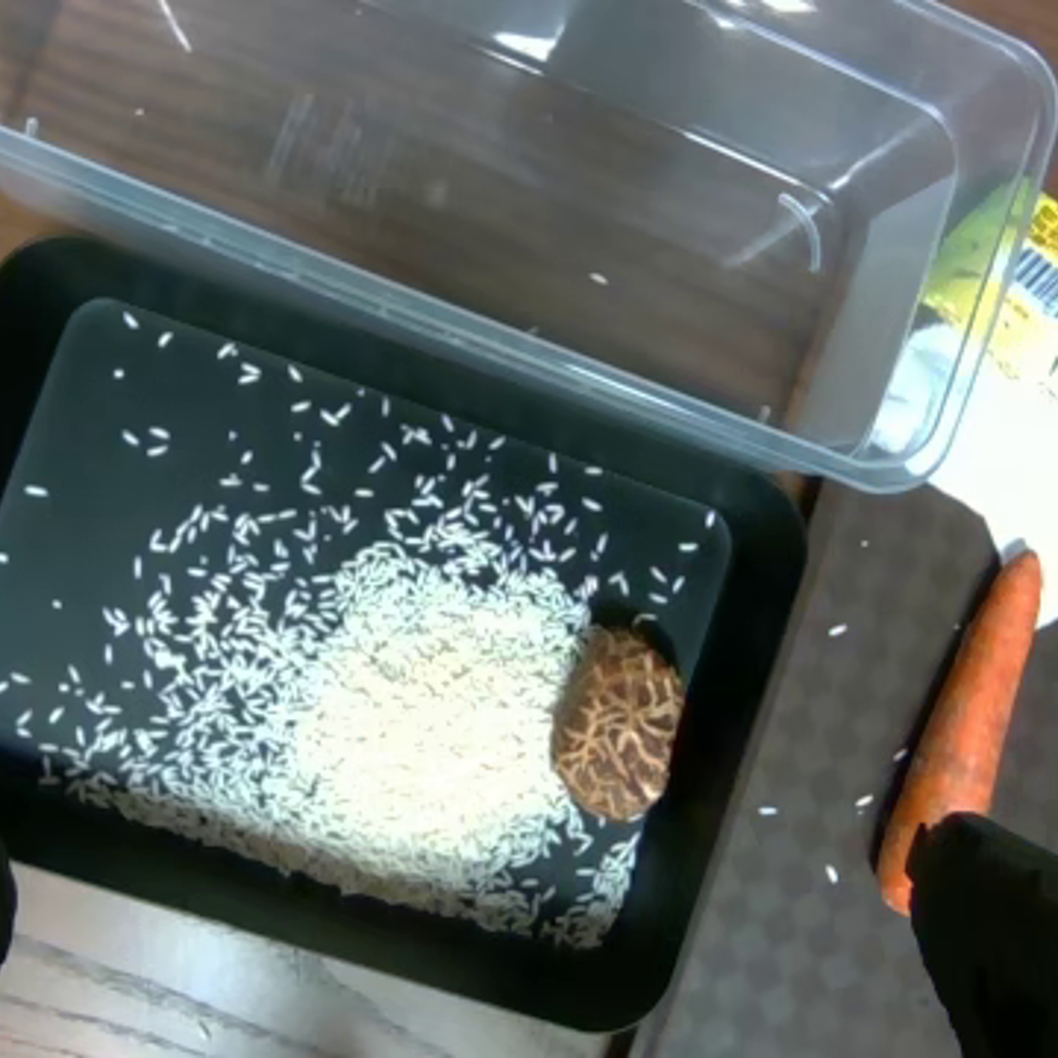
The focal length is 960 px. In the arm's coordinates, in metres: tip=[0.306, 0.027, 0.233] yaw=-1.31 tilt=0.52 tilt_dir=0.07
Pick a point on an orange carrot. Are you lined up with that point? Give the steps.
Orange carrot: at (965, 736)
Spot straight below the gripper: (391, 661)
Gap right in the picture ~ 0.200 m
Gap up in the picture ~ -0.025 m
Picture right, in the arm's axes = (cos(yaw), sin(yaw)) = (cos(-1.31), sin(-1.31)) = (0.258, -0.966)
Picture up, in the arm's axes = (-sin(yaw), cos(yaw)) = (0.966, 0.258)
Move = gap right * picture right + gap up * picture up = 0.200 * (0.258, -0.966) + (-0.025) * (0.966, 0.258) = (0.027, -0.200) m
New position = tip + move = (0.306, 0.027) + (0.027, -0.200) = (0.333, -0.173) m
Distance to move = sqrt(0.027**2 + (-0.200)**2) = 0.202 m
Lined up (within 0.02 m)? 0.202 >= 0.02, so no
